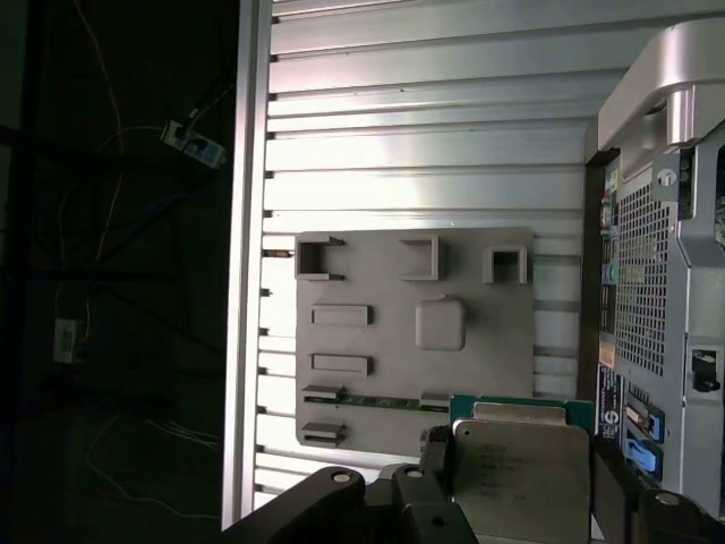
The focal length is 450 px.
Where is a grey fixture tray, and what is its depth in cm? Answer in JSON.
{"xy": [374, 273], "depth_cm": 41.1}
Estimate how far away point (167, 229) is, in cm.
132.0
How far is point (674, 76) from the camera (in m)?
0.217
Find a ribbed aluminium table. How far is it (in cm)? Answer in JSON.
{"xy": [431, 136], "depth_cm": 40.7}
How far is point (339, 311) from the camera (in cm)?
41.2
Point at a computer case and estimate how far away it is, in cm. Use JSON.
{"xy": [663, 285], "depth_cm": 23.9}
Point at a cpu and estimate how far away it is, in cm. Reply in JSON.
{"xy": [521, 482], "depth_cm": 12.6}
